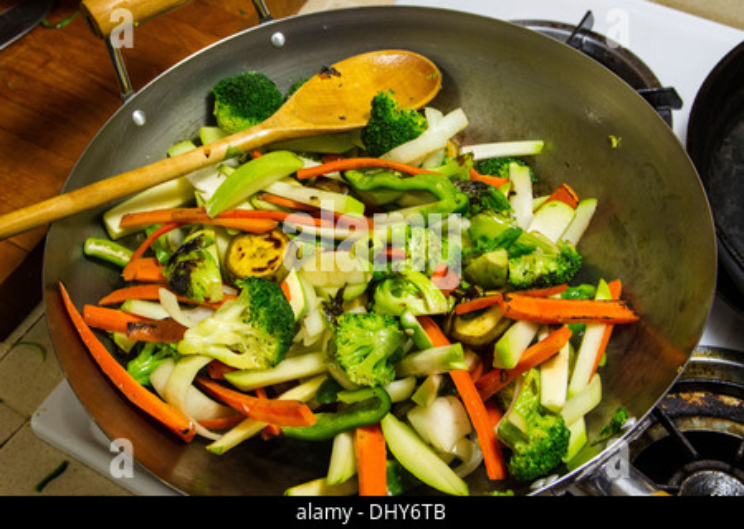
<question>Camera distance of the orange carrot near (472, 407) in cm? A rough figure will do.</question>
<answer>44</answer>
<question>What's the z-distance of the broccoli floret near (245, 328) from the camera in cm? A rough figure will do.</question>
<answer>45</answer>
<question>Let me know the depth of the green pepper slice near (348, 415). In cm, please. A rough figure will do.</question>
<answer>44</answer>
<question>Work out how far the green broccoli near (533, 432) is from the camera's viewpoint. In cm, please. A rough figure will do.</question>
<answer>42</answer>
